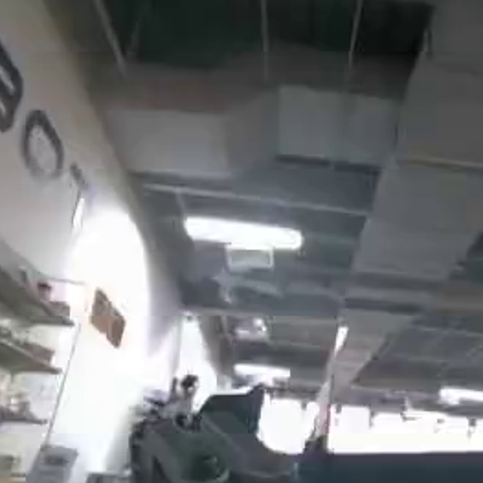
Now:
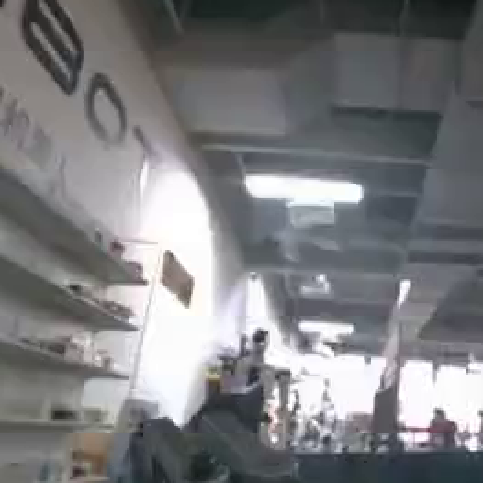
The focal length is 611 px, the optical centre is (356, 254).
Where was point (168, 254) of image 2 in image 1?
[98, 293]
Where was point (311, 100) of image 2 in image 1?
[253, 147]
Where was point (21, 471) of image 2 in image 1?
out of view
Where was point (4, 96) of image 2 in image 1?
out of view
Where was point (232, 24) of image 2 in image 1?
[177, 70]
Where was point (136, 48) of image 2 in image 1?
[78, 87]
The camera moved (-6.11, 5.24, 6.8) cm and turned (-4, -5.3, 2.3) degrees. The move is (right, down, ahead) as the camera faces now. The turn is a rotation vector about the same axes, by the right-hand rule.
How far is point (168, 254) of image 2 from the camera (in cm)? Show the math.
Same point in image 1: (98, 293)
Lens distortion: small
With the camera's turn undone = (98, 293) rotated by (4, 5.3, -2.3) degrees = (164, 259)
Parallax in y = 259 - 254 = 5 px, too small to triangulate
Depth ≈ 544.0 cm
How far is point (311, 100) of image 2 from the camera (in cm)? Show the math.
Same point in image 1: (253, 147)
Lens distortion: small
With the camera's turn undone = (253, 147) rotated by (4, 5.3, -2.3) degrees = (304, 107)
Parallax in x = 304 - 311 = -7 px, too small to triangulate
Depth ≈ 528.2 cm
